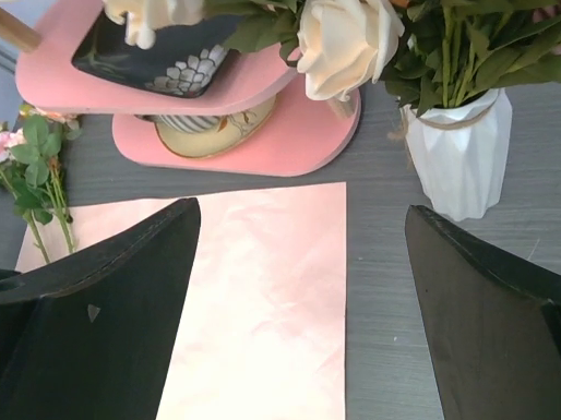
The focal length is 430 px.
Prompt: If you average the pixel positions of the vase at (x=461, y=153) and the blooms at (x=350, y=31), is the result to the right or left of the blooms at (x=350, y=31)?
Response: Right

Prompt: Which side edge of the image is the blooms at (x=350, y=31) not nearer to than the vase at (x=461, y=153), left or right?
Response: Right

Prompt: If the photo were flipped upside down, which of the vase at (x=461, y=153) or the blooms at (x=350, y=31) would end up nearer the top edge?
Response: The vase

